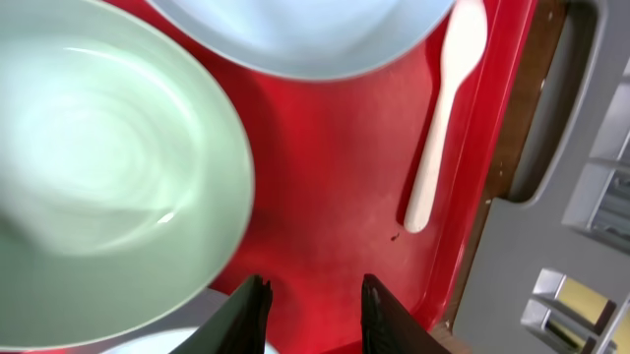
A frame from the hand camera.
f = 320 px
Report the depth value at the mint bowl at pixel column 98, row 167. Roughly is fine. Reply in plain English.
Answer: Estimated at 14 cm.
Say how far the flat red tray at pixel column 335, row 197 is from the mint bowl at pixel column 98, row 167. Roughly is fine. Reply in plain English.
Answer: Around 12 cm.
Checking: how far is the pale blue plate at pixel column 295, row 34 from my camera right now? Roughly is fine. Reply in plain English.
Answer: It's 15 cm away.
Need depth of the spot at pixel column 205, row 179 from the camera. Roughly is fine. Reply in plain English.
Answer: Roughly 15 cm from the viewpoint.
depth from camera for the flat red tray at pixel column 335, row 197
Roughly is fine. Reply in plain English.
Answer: Approximately 20 cm.
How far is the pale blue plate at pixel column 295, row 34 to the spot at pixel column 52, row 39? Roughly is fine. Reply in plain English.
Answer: Around 9 cm, point to point.
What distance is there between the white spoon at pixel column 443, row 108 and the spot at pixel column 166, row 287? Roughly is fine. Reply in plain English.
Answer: About 18 cm apart.
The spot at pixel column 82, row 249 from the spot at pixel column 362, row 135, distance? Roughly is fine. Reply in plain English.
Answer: Somewhere around 15 cm.
